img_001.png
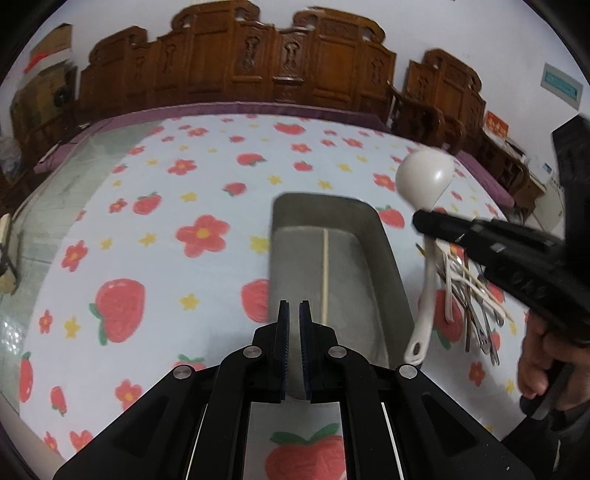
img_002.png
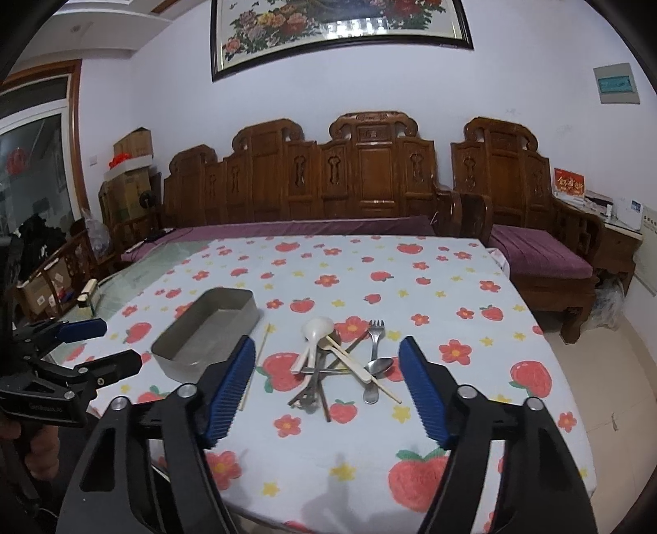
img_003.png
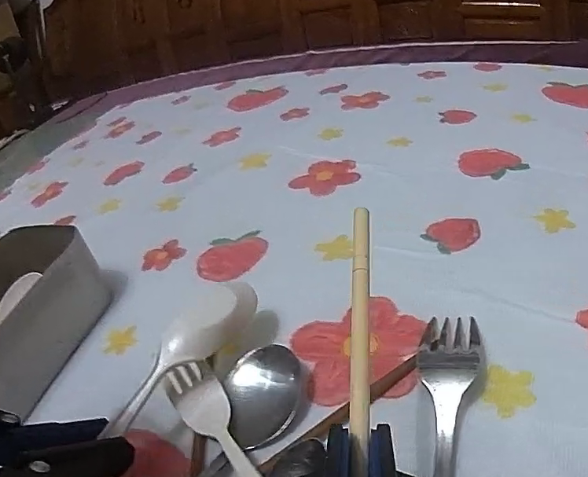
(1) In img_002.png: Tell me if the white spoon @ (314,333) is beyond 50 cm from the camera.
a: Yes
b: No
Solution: b
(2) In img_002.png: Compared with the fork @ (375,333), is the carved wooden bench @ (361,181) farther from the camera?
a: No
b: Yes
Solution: b
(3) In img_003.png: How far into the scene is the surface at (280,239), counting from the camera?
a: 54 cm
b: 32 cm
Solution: b
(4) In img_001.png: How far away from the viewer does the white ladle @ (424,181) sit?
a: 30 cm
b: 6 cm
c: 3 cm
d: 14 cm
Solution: d
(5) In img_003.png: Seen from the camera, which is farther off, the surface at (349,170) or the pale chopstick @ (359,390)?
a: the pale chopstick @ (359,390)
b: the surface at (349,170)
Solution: b
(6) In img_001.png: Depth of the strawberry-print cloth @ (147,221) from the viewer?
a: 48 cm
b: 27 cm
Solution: b
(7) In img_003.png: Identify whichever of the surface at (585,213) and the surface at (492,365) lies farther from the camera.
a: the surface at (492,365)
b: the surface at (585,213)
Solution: b
